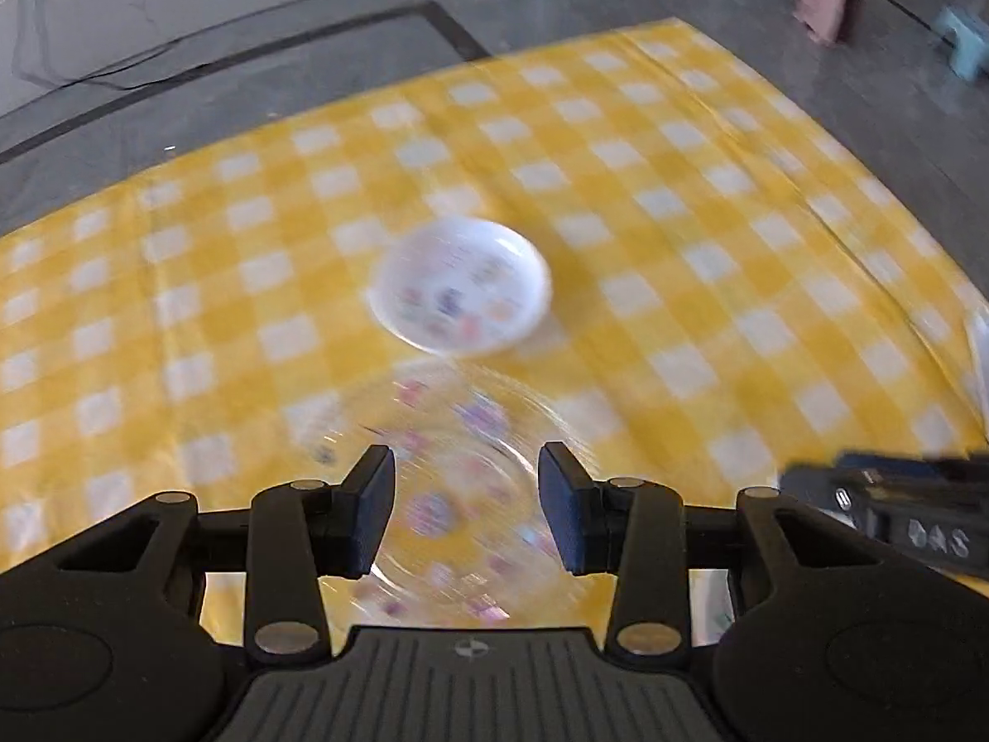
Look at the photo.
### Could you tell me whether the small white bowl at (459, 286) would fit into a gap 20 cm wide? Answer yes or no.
Yes.

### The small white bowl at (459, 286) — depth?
35.5 cm.

